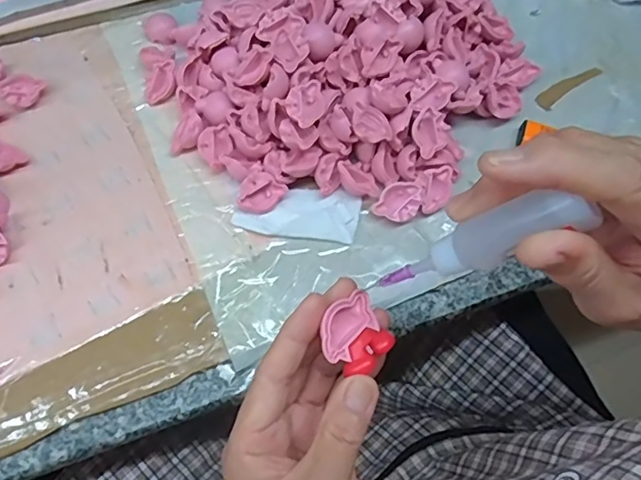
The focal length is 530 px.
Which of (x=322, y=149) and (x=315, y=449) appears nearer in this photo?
(x=315, y=449)

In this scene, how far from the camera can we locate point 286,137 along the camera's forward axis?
38.8 cm

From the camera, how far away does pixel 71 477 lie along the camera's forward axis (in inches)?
15.77

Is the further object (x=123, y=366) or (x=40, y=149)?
(x=40, y=149)

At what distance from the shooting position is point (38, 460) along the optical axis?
0.32 m

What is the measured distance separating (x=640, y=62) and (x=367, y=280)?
33.4 cm

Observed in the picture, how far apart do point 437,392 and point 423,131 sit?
0.828ft

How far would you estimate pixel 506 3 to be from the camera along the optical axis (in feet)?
1.68

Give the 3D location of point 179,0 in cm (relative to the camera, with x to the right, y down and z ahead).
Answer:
(-12.8, -21.7, 46.9)

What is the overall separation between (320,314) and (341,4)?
0.970 ft

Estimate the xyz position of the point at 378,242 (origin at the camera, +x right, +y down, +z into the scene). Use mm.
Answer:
(43, 2, 401)

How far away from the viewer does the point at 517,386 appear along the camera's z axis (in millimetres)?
485

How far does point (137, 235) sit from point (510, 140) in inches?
12.32

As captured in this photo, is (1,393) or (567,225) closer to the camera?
(567,225)

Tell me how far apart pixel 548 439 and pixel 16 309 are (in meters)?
0.35

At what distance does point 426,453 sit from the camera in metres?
0.42

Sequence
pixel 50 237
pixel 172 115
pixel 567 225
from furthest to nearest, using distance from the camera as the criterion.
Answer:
pixel 172 115 > pixel 50 237 > pixel 567 225

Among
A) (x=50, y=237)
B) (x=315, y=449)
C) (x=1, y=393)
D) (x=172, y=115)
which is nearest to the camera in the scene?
(x=315, y=449)

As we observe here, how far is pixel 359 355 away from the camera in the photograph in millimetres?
246

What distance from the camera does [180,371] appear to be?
1.142 ft

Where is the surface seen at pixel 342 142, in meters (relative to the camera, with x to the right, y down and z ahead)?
(0.016, -0.073, 0.398)

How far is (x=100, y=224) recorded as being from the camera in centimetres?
38.0

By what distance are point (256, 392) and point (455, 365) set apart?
31.5 centimetres
